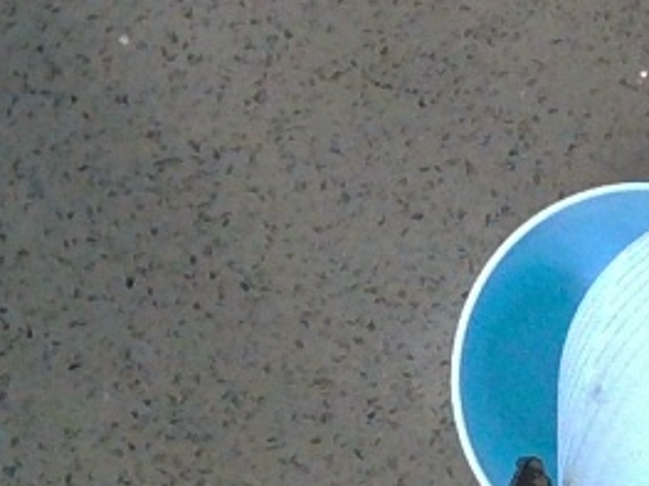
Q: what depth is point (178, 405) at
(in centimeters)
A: It's 26.4 centimeters away.
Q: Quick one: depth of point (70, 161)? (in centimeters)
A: About 27.4 centimeters from the camera.
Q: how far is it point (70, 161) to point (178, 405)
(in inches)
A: 2.8 inches
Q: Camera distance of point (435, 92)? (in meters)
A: It's about 0.274 meters away.
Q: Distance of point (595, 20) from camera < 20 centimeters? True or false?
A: False.
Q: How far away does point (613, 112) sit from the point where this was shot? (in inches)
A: The camera is 10.7 inches from point (613, 112).
